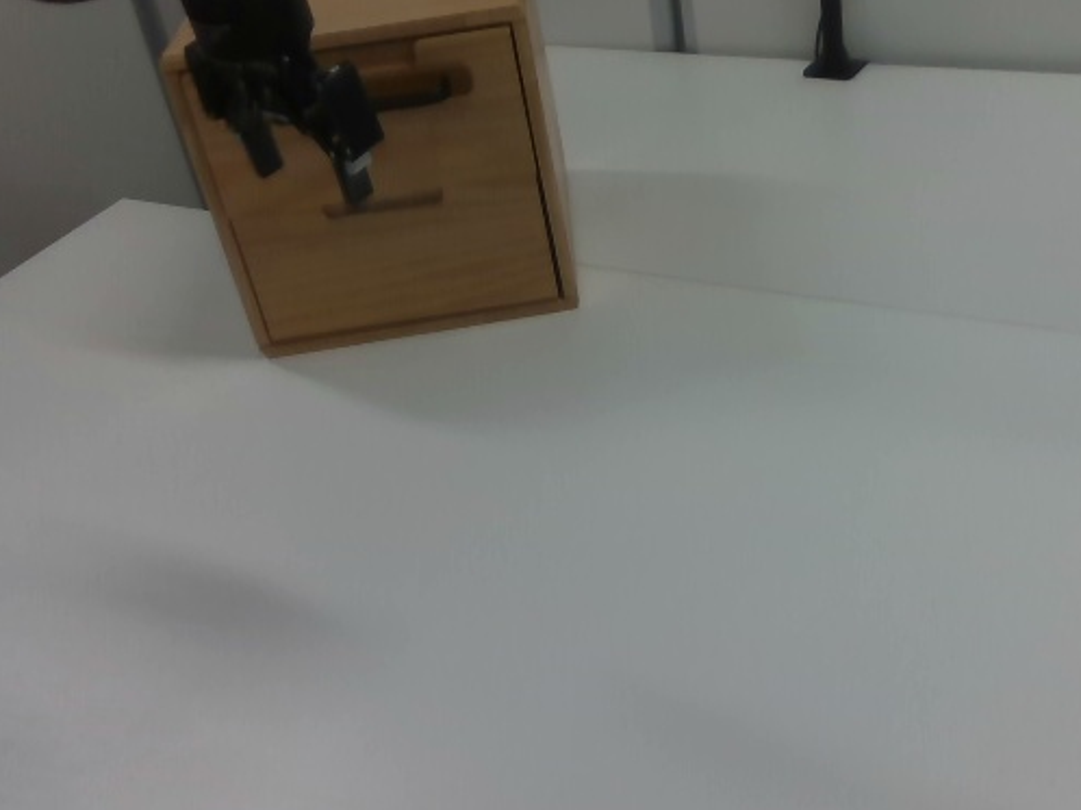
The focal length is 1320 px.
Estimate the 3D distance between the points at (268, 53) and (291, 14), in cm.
2.9
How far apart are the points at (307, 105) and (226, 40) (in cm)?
6.8
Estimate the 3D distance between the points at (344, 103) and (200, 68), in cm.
13.0
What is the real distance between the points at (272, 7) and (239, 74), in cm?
7.8
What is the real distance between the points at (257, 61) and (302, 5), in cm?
4.7
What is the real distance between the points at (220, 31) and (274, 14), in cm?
3.5
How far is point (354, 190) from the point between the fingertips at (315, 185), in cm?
5.3
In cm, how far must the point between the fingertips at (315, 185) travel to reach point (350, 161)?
6.7
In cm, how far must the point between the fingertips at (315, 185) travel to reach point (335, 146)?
7.3
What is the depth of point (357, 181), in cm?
89.0
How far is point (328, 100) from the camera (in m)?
0.840
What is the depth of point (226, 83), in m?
0.923
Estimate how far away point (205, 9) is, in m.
0.812
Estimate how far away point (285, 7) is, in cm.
82.6
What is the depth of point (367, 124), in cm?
86.7
